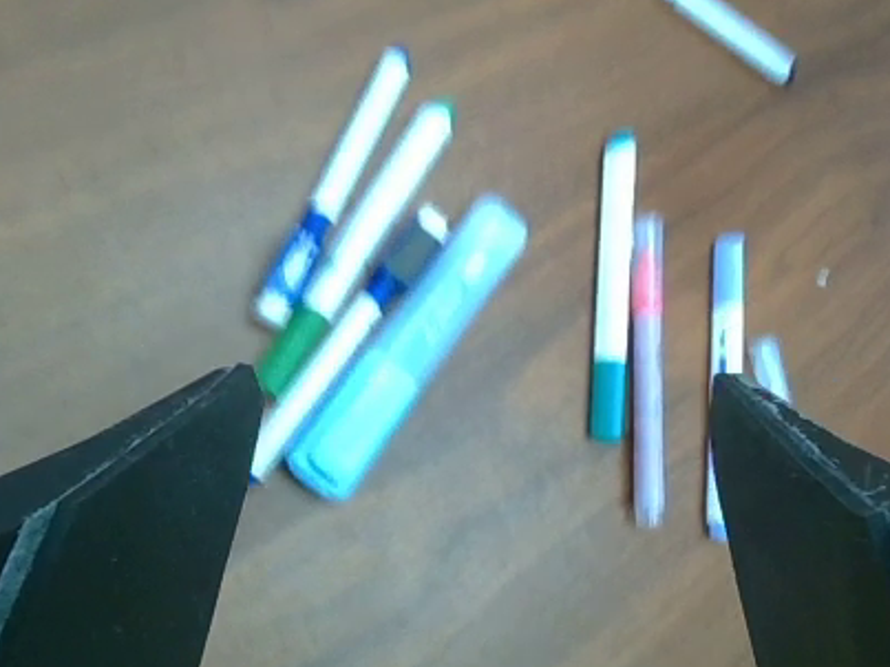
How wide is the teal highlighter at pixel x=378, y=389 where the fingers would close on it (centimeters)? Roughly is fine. Looks like 2 cm.
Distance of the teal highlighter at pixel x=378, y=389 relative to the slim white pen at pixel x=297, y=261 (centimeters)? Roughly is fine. Approximately 5 cm.
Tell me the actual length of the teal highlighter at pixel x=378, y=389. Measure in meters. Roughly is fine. Probably 0.12 m.
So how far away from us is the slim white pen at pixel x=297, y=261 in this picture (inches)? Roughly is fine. 11 in or so.
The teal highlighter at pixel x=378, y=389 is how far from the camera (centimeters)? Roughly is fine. Somewhere near 28 cm.
